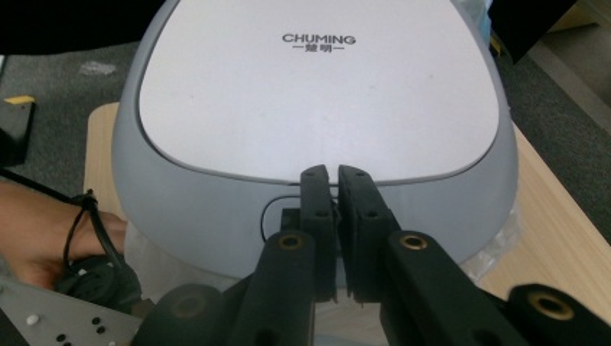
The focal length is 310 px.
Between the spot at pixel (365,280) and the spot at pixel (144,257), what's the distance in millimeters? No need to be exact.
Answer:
108
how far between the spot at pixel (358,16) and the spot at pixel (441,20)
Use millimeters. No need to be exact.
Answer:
46
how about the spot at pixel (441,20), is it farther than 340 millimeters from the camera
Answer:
No
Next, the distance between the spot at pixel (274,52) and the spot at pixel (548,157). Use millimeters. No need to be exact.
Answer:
1459
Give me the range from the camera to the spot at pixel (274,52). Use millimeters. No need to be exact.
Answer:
151
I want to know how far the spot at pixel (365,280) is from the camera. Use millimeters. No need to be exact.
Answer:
79
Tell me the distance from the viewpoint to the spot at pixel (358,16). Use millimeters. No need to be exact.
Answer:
168
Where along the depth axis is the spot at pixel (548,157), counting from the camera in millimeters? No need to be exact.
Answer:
1232
